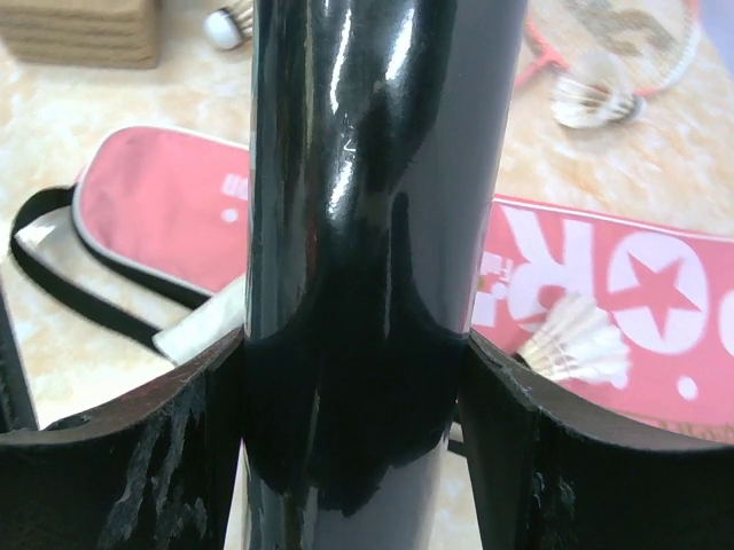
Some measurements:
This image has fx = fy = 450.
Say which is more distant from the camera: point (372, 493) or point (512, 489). point (372, 493)
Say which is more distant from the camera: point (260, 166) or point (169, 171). point (169, 171)
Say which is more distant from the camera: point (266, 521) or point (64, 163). point (64, 163)
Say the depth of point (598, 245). 0.375 m
